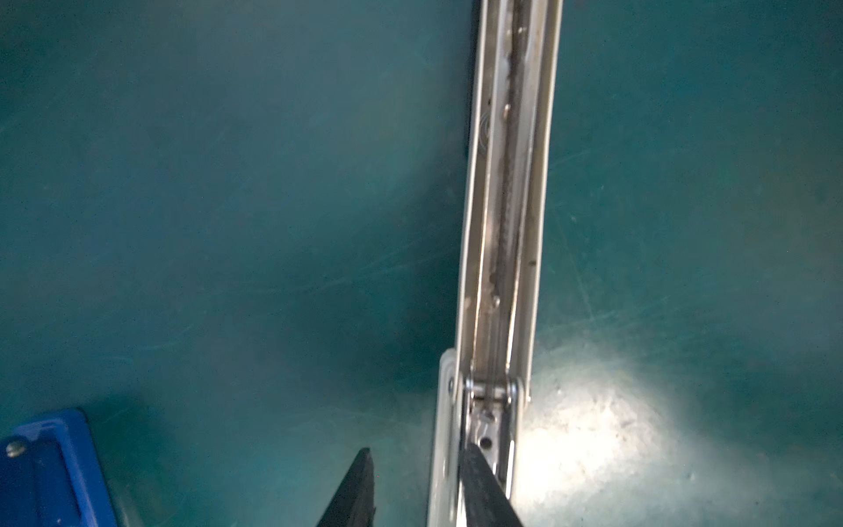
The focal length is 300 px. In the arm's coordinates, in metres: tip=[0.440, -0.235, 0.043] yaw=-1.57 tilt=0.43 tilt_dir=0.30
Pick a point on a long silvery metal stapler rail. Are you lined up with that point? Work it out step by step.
Long silvery metal stapler rail: pixel (484, 370)
Going straight down, the gripper lands at: (423, 405)
Error right in the image ≈ 0.024 m
Error up in the image ≈ 0.020 m
Image right, in the arm's axes = (cos(yaw), sin(yaw)) = (cos(-1.57), sin(-1.57)) = (0.001, -1.000)
Image up, in the arm's axes = (-sin(yaw), cos(yaw)) = (1.000, 0.001)
Move = error right × image right + error up × image up = 0.024 × (0.001, -1.000) + 0.020 × (1.000, 0.001) = (0.020, -0.024) m
Goal = tip + move = (0.440, -0.235) + (0.020, -0.024) = (0.460, -0.259) m
Length of the move = √(0.020² + (-0.024)²) = 0.031 m
Lined up (within 0.02 m)? 0.031 ≥ 0.02, so no
